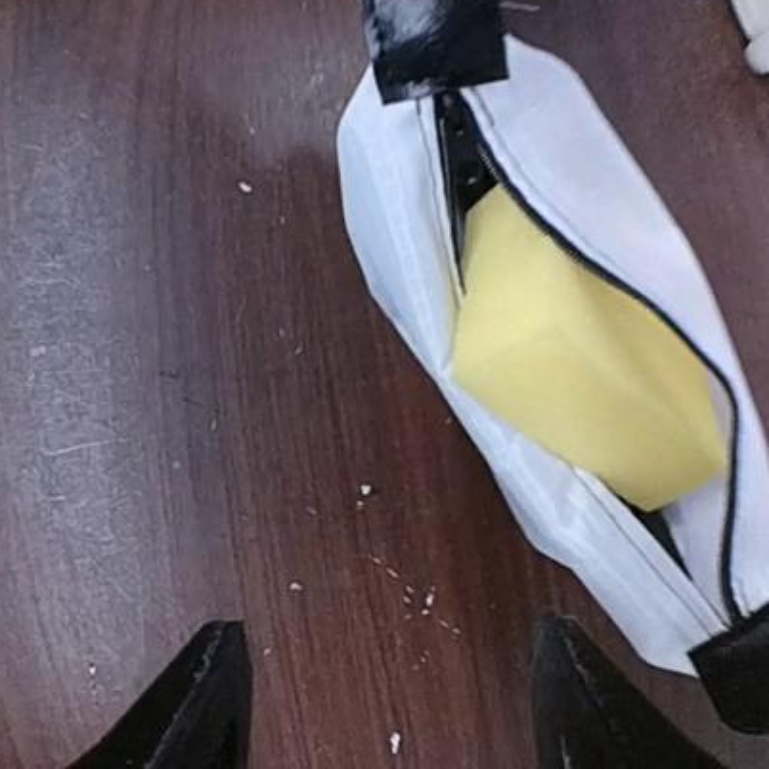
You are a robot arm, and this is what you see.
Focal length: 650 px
Is the gripper going to be short of the yellow sponge block even after moving 3 centimetres in the direction it points? Yes
Is the yellow sponge block to your left, gripper-wise? No
wrist camera vertical offset from the gripper's centerline to the yellow sponge block Up by 2.0 centimetres
